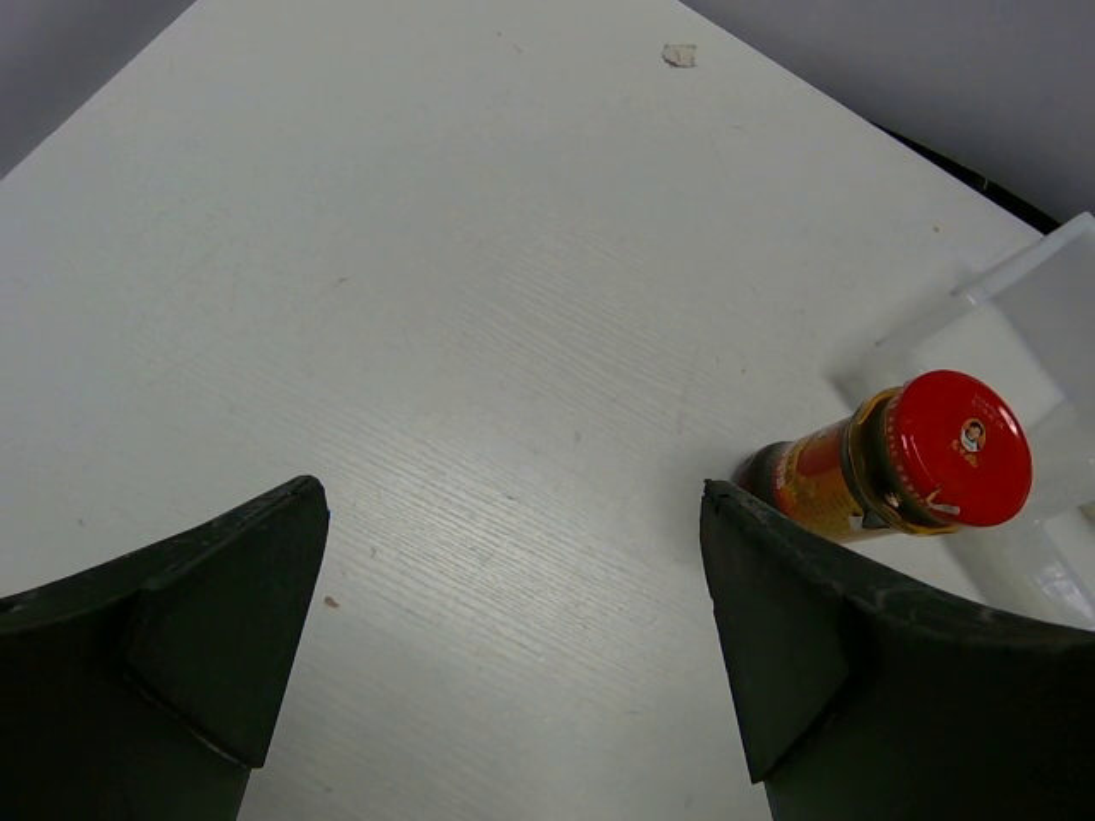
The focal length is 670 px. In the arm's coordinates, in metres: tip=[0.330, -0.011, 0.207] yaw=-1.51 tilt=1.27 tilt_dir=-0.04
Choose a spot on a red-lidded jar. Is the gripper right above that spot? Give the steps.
Red-lidded jar: at (929, 460)
Going straight down, the gripper lands at: (405, 590)
Error right in the picture ≈ 0.184 m
Error up in the picture ≈ 0.040 m
Picture right, in the arm's axes = (cos(yaw), sin(yaw)) = (cos(-1.51), sin(-1.51)) = (0.061, -0.998)
Picture up, in the arm's axes = (-sin(yaw), cos(yaw)) = (0.998, 0.061)
Move = error right × picture right + error up × picture up = 0.184 × (0.061, -0.998) + 0.040 × (0.998, 0.061) = (0.051, -0.181) m
Target = tip + move = (0.330, -0.011) + (0.051, -0.181) = (0.381, -0.192) m
Length of the move = √(0.051² + (-0.181)²) = 0.188 m
Lined up (within 0.02 m)? 0.188 ≥ 0.02, so no
